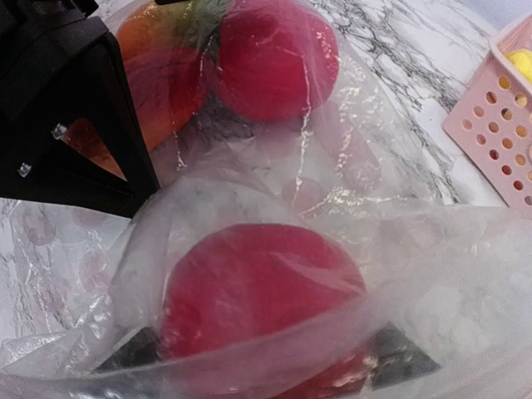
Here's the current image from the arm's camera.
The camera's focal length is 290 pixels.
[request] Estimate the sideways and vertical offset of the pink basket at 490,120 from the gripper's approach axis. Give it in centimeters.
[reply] 15.1 centimeters right; 6.9 centimeters up
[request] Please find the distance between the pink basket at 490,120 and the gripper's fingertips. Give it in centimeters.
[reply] about 18.9 centimeters
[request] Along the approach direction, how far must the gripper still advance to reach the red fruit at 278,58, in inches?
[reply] about 3.0 inches
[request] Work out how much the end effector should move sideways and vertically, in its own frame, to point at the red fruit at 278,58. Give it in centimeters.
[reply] 0.6 centimeters right; 9.1 centimeters up
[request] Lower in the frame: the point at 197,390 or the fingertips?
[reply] the point at 197,390
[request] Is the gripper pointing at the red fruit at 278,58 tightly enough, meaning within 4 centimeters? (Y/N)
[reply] N
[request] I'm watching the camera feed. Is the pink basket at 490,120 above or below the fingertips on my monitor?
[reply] above
